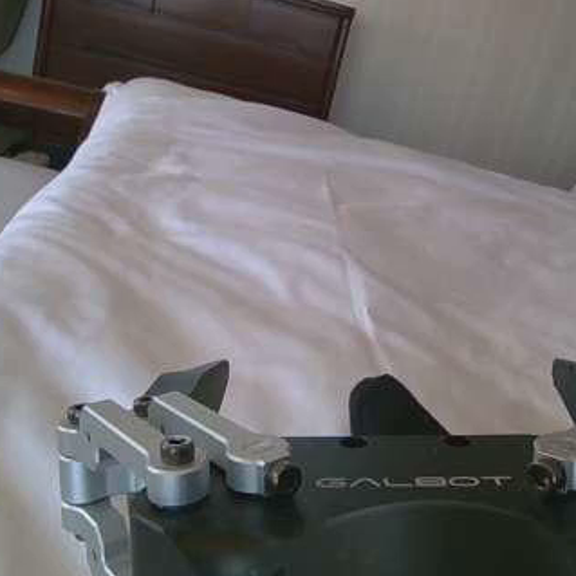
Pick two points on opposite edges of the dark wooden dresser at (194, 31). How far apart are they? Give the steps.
Physical size: about 112.9 cm
Edge pixels: (44, 4), (340, 58)
Apparent size = sqrt((340 - 44)^2 + (58 - 4)^2) = 301 px
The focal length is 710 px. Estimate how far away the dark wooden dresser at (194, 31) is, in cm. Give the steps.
Depth = focal length * physical size / apparent size = 710 * 112.9 / 301 = 266.3 cm
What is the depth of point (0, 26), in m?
2.776
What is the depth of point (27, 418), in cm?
34.7
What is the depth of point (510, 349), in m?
0.576
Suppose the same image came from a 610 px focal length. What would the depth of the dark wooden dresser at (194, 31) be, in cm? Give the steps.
Depth = focal length * physical size / apparent size = 610 * 112.9 / 301 = 228.8 cm
